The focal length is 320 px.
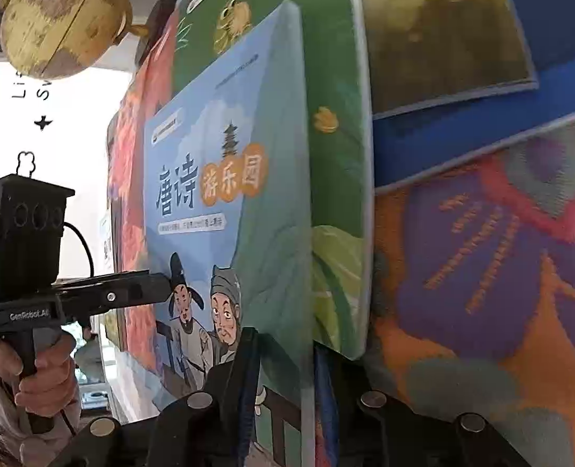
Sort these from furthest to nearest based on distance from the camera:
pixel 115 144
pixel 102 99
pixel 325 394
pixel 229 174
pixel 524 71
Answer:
pixel 102 99 > pixel 115 144 > pixel 229 174 > pixel 325 394 > pixel 524 71

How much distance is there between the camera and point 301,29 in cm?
10.1

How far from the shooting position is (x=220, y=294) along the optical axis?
0.491 ft

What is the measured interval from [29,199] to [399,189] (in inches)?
10.06

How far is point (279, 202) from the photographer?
0.370ft

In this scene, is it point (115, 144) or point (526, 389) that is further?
point (115, 144)

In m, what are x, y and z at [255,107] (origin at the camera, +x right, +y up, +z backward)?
(-0.012, 0.050, -0.121)

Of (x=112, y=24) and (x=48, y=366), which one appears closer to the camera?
(x=48, y=366)

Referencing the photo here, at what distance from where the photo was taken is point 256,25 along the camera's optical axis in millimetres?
123

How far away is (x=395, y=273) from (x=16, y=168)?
6.284 feet

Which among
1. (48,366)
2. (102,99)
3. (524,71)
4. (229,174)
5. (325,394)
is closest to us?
(524,71)

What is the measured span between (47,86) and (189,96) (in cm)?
193.5

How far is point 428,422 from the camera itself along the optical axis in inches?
2.66

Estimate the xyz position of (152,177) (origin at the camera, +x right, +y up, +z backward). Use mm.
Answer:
(-97, 41, -219)

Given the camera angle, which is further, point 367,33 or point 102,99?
point 102,99

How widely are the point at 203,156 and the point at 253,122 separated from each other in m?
0.044

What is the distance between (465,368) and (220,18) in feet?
0.648

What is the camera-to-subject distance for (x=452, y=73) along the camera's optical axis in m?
0.069

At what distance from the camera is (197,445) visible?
2.36 inches

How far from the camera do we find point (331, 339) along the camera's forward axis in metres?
0.098

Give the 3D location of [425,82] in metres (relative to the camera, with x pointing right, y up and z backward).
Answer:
(0.037, 0.041, -0.075)

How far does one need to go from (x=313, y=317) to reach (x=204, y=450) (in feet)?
0.184

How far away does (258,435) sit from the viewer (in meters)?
0.134
